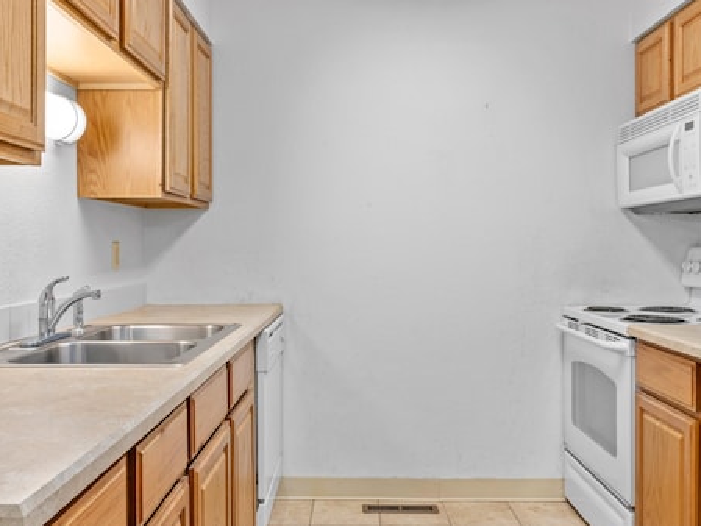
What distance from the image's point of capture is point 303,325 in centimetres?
326

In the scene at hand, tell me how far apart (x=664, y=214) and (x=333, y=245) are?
153 centimetres

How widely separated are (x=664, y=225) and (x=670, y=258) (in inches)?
6.1

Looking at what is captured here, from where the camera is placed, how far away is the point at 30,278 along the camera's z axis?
2121 mm

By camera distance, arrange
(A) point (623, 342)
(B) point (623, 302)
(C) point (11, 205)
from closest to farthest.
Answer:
(C) point (11, 205)
(A) point (623, 342)
(B) point (623, 302)

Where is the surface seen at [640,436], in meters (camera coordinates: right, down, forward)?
(1.02, 0.61, 2.45)

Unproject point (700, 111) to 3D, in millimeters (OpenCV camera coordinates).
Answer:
(1220, -528, 2438)

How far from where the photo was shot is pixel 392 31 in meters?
3.24

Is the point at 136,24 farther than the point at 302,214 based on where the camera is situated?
No

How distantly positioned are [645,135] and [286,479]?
220 cm

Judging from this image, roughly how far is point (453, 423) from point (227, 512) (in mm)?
1530

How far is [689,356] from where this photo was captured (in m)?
2.09

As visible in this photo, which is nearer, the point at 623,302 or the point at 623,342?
the point at 623,342

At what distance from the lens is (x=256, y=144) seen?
128 inches

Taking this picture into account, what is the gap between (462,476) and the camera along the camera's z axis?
3.25m

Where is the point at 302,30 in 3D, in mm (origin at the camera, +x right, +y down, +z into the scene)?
(-226, -1085, 3256)

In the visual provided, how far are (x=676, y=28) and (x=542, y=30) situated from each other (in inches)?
24.4

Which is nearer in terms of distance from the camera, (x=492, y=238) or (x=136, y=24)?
(x=136, y=24)

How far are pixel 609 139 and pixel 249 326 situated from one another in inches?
76.5

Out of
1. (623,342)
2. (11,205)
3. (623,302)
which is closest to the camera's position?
(11,205)

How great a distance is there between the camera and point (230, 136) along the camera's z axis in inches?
128

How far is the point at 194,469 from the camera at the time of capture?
161 centimetres

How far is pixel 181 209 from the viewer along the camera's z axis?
3268mm
